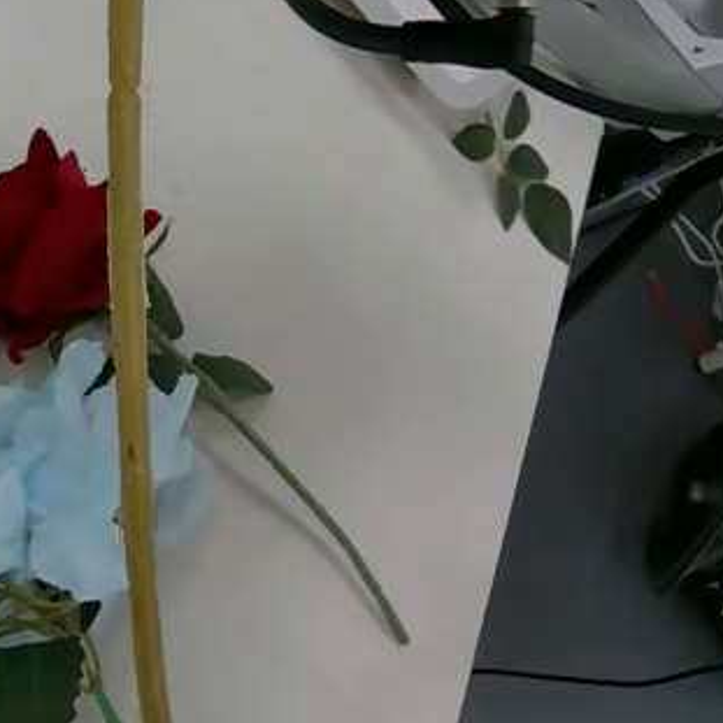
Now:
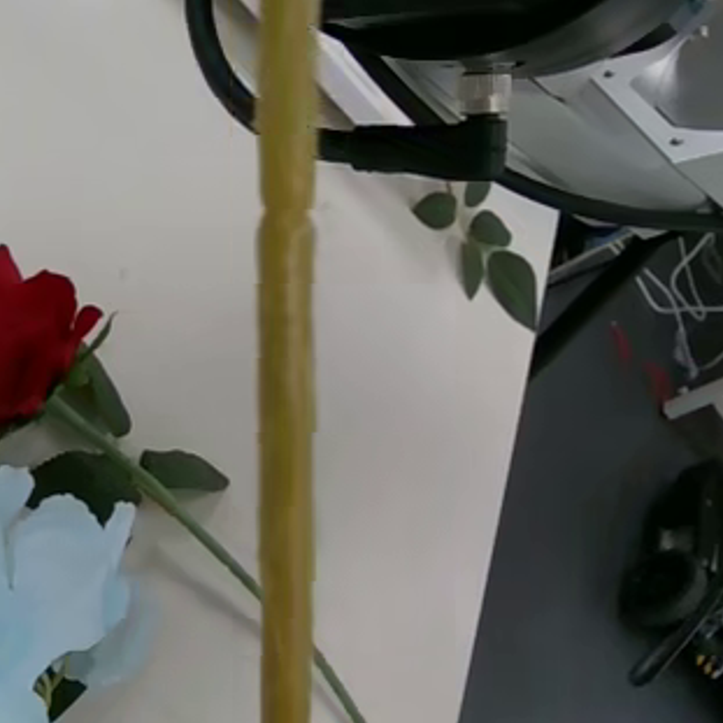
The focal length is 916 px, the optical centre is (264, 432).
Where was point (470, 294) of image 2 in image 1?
[506, 225]
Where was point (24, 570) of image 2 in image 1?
[103, 421]
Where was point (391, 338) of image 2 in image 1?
[428, 263]
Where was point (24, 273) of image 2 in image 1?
[90, 180]
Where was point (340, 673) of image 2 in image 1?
[373, 569]
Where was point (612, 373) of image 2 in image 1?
[648, 325]
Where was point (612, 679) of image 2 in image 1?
[636, 627]
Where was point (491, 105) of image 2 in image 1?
[521, 0]
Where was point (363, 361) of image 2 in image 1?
[401, 284]
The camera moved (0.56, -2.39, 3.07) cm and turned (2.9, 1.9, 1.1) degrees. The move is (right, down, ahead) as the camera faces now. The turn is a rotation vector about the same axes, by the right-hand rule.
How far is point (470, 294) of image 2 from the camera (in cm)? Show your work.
Same point in image 1: (506, 225)
Lens distortion: small
Corrected for the turn = (506, 225) rotated by (-2.9, -1.9, -1.1) degrees = (468, 270)
Parallax in y = 270 - 294 = -24 px
Pixels from centre = 270 - 432 = -162 px
Depth = (focal length * move down - pixels from centre * move ahead) / parallax = (916 * (-2.39) - (-162) * 3.07) / (-24) = (-2189.24 - (-497.34)) / (-24) = -1691.9 / (-24) = 70.5 cm
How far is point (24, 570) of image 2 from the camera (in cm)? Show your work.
Same point in image 1: (103, 421)
Lens distortion: small
Corrected for the turn = (103, 421) rotated by (-2.9, -1.9, -1.1) degrees = (72, 471)
Parallax in y = 471 - 570 = -99 px
Pixels from centre = 471 - 432 = 39 px
Depth = (focal length * move down - pixels from centre * move ahead) / parallax = (916 * (-2.39) - 39 * 3.07) / (-99) = (-2189.24 - 119.73) / (-99) = -2308.97 / (-99) = 23.3 cm
